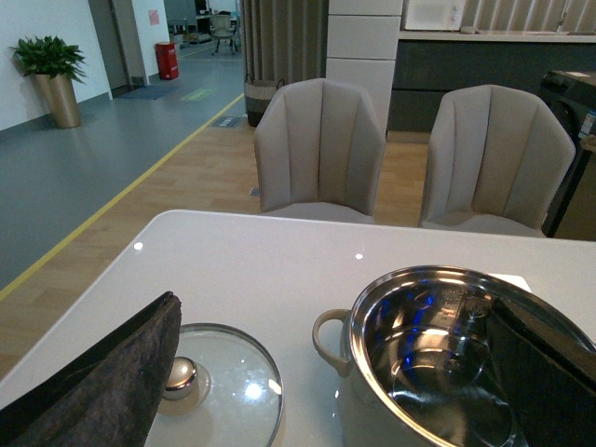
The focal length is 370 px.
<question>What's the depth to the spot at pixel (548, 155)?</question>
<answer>Roughly 1310 mm from the viewpoint.</answer>
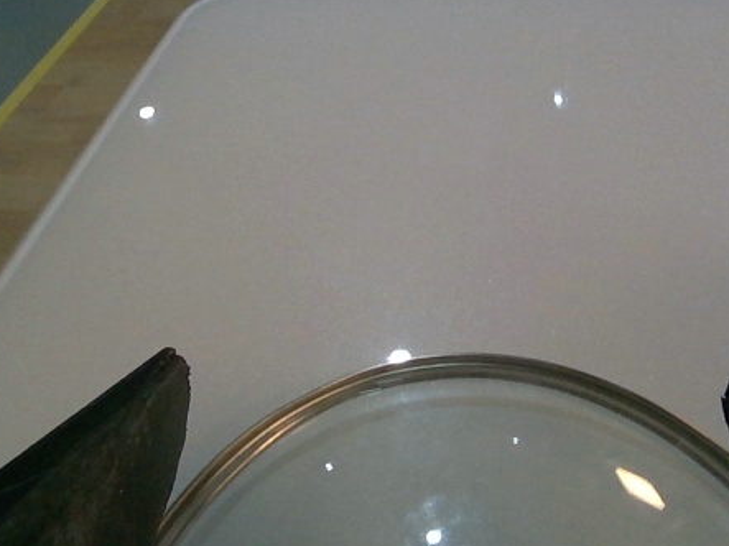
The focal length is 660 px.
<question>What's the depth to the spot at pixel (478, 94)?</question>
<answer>Roughly 400 mm from the viewpoint.</answer>
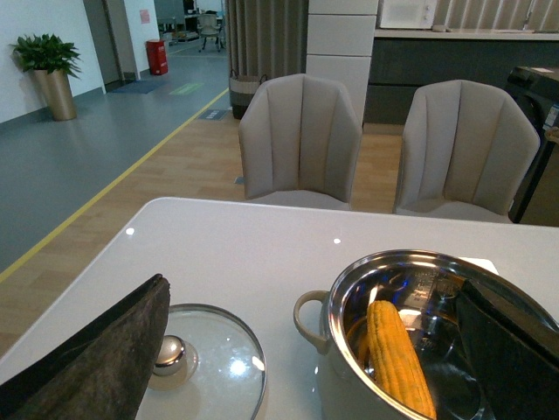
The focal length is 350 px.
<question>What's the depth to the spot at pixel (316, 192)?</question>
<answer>Roughly 1560 mm from the viewpoint.</answer>
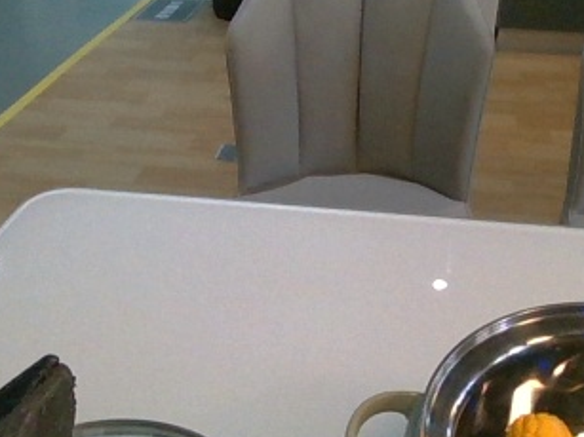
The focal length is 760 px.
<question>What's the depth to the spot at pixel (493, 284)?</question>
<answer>Roughly 729 mm from the viewpoint.</answer>
